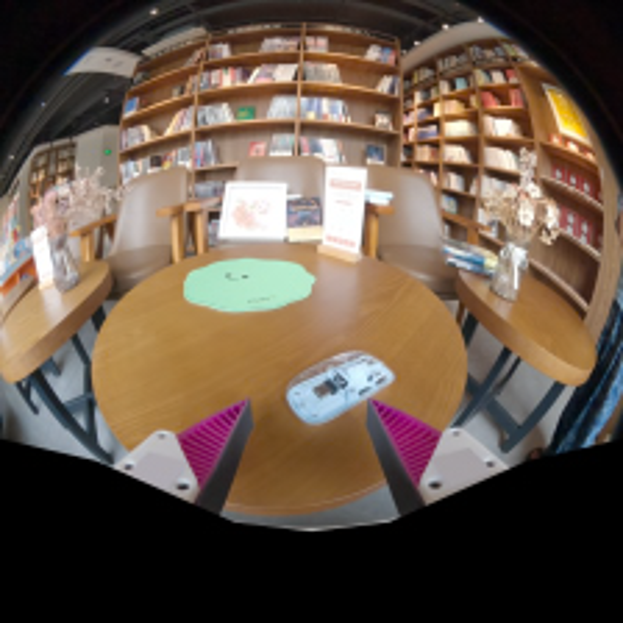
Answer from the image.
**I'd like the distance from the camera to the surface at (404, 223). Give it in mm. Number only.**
1128

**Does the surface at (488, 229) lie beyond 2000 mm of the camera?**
no

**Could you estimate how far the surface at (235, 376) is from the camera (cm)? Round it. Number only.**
25

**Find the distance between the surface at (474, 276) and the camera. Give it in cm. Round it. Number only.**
56

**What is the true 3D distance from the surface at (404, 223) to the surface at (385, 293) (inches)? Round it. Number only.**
35

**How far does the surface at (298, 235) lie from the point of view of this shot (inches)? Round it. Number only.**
40

